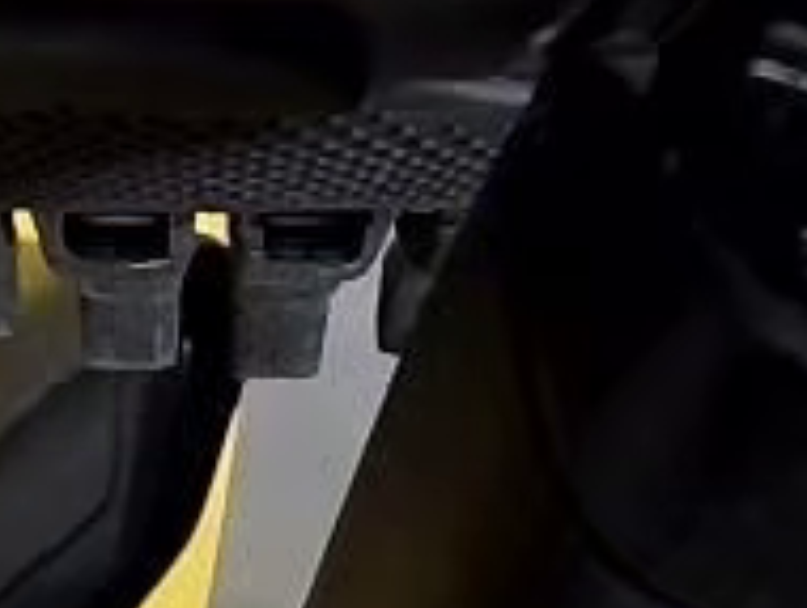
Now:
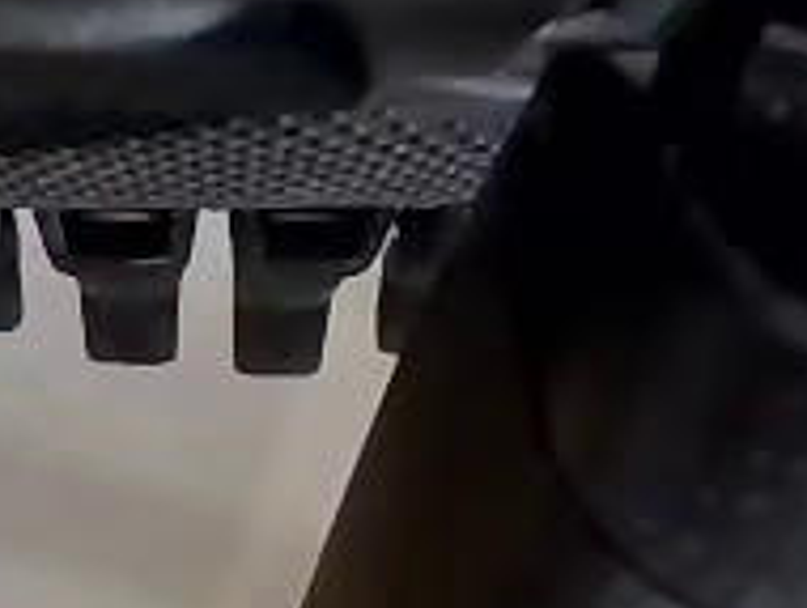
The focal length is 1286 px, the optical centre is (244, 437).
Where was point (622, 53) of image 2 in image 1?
on the gripper
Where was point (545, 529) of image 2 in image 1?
on the gripper
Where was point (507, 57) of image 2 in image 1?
on the gripper
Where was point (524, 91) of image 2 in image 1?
on the gripper
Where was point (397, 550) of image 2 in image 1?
on the gripper
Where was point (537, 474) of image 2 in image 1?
on the gripper
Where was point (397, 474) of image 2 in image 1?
on the gripper
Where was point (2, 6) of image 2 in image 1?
on the gripper
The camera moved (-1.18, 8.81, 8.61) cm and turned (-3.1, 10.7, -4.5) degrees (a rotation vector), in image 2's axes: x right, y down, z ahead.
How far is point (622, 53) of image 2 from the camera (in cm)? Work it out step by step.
Same point in image 1: it moves with the camera, so can't triangulate
Estimated depth ≈ 6.7 cm
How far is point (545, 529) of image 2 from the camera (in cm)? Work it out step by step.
Same point in image 1: it moves with the camera, so can't triangulate
Estimated depth ≈ 6.6 cm
